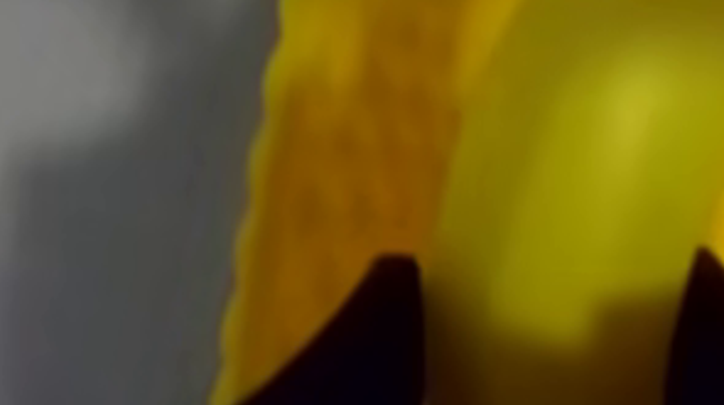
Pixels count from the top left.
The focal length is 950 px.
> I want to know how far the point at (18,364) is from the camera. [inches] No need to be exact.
12 in
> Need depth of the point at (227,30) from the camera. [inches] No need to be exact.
11 in
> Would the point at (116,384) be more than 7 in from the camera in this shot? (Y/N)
Y
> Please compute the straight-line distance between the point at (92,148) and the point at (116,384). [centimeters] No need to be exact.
7 cm
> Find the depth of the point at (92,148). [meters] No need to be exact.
0.29 m
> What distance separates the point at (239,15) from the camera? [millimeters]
282 mm
